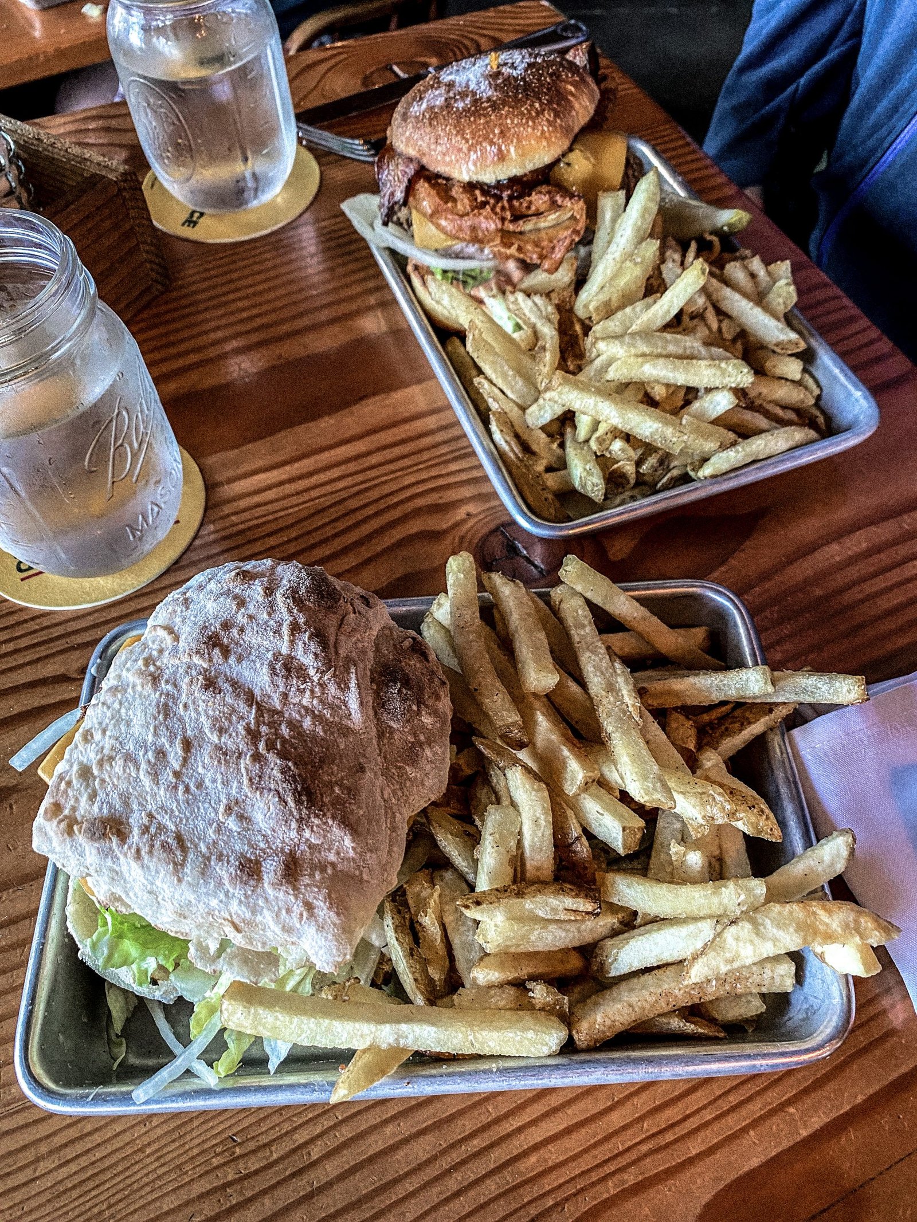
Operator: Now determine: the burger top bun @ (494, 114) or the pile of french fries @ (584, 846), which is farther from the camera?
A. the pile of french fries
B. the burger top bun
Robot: B
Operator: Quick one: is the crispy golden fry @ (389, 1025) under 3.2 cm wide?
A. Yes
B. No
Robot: A
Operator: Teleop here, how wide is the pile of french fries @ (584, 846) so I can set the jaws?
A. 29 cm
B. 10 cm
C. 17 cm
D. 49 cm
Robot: C
